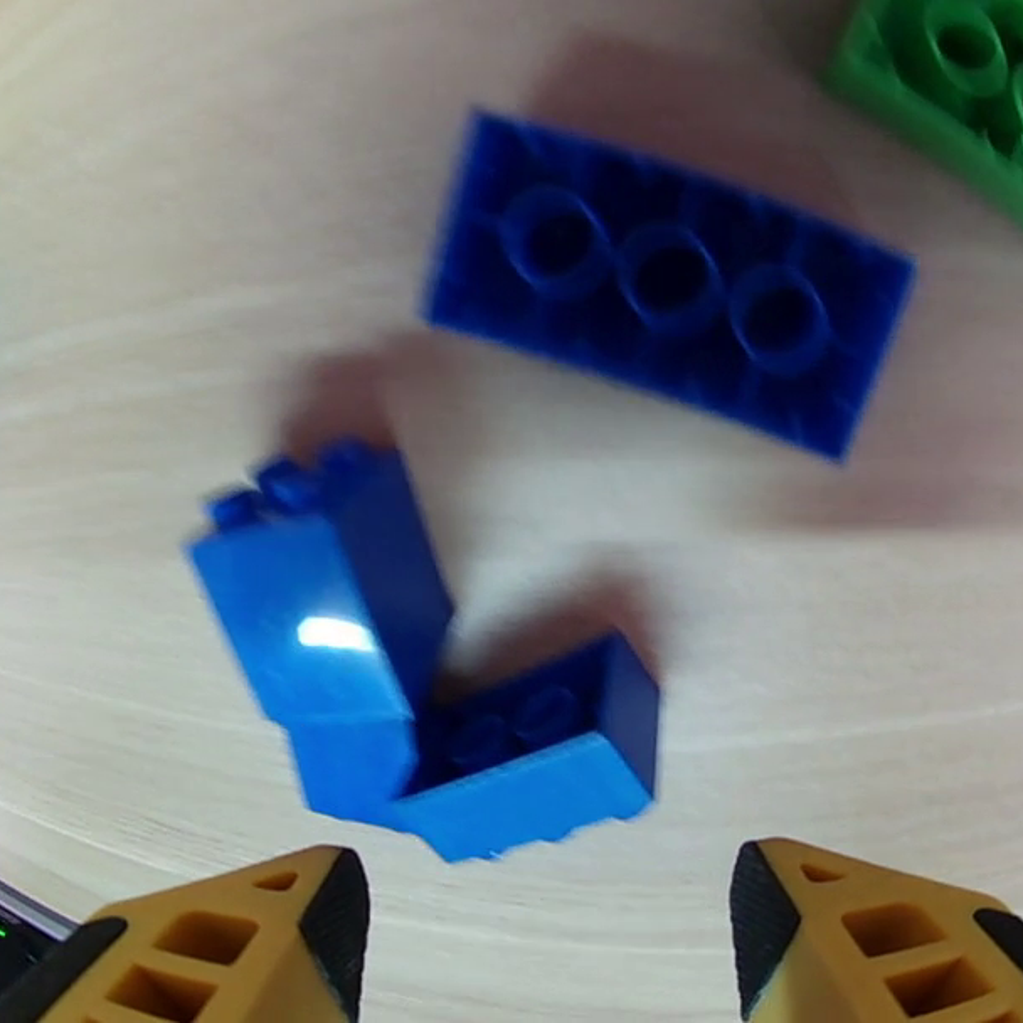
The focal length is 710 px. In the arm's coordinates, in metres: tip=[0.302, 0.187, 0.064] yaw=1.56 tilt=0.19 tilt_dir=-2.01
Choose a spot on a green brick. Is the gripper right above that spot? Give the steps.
Green brick: pixel (986, 83)
Where the gripper would land: (579, 765)
Error right in the picture ≈ 0.057 m
Error up in the picture ≈ 0.112 m
Picture right, in the arm's axes = (cos(yaw), sin(yaw)) = (cos(1.56), sin(1.56)) = (0.011, 1.000)
Picture up, in the arm's axes = (-sin(yaw), cos(yaw)) = (-1.000, 0.011)
Move = error right × picture right + error up × picture up = 0.057 × (0.011, 1.000) + 0.112 × (-1.000, 0.011) = (-0.111, 0.058) m
Target = tip + move = (0.302, 0.187) + (-0.111, 0.058) = (0.191, 0.245) m
Distance to move = √((-0.111)² + 0.058²) = 0.125 m
Lined up (within 0.02 m)? 0.125 ≥ 0.02, so no
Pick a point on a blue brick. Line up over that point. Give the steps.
Blue brick: pixel (631, 268)
Where the gripper would land: (579, 765)
Error right in the picture ≈ 0.005 m
Error up in the picture ≈ 0.077 m
Picture right, in the arm's axes = (cos(yaw), sin(yaw)) = (cos(1.56), sin(1.56)) = (0.011, 1.000)
Picture up, in the arm's axes = (-sin(yaw), cos(yaw)) = (-1.000, 0.011)
Move = error right × picture right + error up × picture up = 0.005 × (0.011, 1.000) + 0.077 × (-1.000, 0.011) = (-0.077, 0.006) m
Target = tip + move = (0.302, 0.187) + (-0.077, 0.006) = (0.225, 0.193) m
Distance to move = √((-0.077)² + 0.006²) = 0.077 m
Lined up before moving (within 0.02 m)? 0.077 ≥ 0.02, so no
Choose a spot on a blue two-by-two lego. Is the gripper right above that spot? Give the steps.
Blue two-by-two lego: pixel (317, 569)
Where the gripper would land: (579, 765)
Error right in the picture ≈ -0.041 m
Error up in the picture ≈ 0.034 m
Picture right, in the arm's axes = (cos(yaw), sin(yaw)) = (cos(1.56), sin(1.56)) = (0.011, 1.000)
Picture up, in the arm's axes = (-sin(yaw), cos(yaw)) = (-1.000, 0.011)
Move = error right × picture right + error up × picture up = -0.041 × (0.011, 1.000) + 0.034 × (-1.000, 0.011) = (-0.034, -0.041) m
Target = tip + move = (0.302, 0.187) + (-0.034, -0.041) = (0.268, 0.146) m
Distance to move = √((-0.034)² + (-0.041)²) = 0.053 m
Lined up (within 0.02 m)? 0.053 ≥ 0.02, so no
